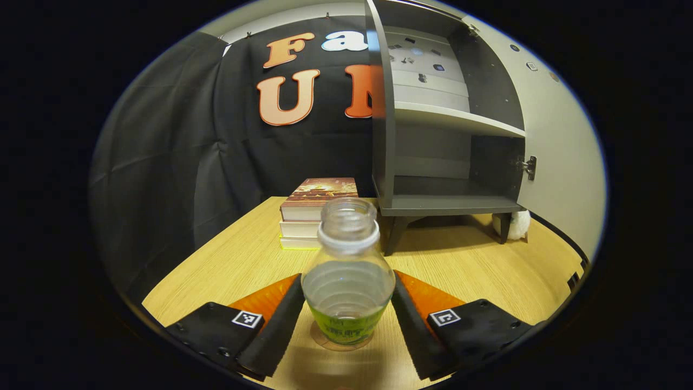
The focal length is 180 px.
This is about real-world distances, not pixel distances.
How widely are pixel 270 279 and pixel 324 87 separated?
2.566 ft

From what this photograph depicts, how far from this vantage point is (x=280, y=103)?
2.128 ft

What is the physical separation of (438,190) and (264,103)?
32.90 inches

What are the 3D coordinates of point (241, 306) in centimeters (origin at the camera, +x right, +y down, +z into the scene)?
(-6.7, 8.0, 7.5)

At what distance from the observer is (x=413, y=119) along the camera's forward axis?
34.4 cm

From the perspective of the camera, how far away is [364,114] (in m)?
0.61

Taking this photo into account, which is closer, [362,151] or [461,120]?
[461,120]

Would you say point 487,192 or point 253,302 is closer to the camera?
point 253,302

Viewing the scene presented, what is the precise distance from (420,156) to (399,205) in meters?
0.30

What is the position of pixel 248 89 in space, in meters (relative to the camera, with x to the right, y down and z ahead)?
(-0.508, -0.647, 0.633)

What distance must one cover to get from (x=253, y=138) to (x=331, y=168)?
0.44m

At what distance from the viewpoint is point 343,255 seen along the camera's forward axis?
0.312 feet

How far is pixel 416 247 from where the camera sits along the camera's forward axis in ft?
1.22

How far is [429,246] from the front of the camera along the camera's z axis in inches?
14.50

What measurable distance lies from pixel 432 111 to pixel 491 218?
0.50 m

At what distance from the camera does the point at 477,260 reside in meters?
0.28

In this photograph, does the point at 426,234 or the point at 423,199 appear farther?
the point at 426,234

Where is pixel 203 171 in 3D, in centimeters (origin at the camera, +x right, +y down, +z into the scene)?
(-64.9, -13.4, 59.1)

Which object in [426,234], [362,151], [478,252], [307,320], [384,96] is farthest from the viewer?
[362,151]

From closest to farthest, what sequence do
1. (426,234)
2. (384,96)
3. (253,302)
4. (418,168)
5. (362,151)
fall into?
(253,302), (384,96), (426,234), (418,168), (362,151)

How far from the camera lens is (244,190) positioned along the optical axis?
2.661ft

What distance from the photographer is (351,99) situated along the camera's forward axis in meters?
0.60

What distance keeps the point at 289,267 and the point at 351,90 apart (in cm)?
73.1
